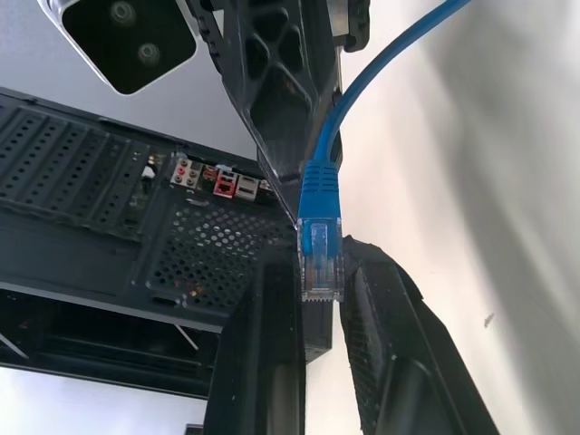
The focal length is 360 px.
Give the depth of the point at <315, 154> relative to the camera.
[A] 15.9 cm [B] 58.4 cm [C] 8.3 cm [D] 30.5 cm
C
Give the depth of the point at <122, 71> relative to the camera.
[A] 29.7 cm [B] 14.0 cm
B
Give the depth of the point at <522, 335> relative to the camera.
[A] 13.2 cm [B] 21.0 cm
A
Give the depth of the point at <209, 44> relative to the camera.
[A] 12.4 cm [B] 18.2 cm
A
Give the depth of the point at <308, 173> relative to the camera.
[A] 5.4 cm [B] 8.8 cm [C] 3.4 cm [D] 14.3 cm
B
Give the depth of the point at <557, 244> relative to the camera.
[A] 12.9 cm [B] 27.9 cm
A
